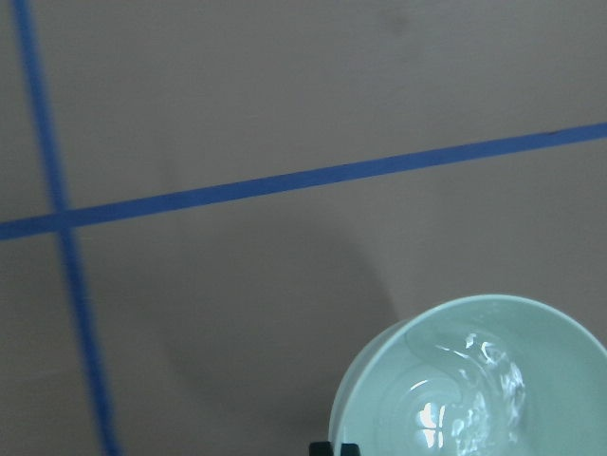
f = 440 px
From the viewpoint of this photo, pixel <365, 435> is 216 mm away.
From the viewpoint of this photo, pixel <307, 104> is 267 mm away.
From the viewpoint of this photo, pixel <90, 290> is 251 mm away.
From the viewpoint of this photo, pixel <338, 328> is 259 mm away.
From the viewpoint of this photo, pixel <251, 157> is 262 mm away.
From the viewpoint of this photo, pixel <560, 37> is 281 mm away.
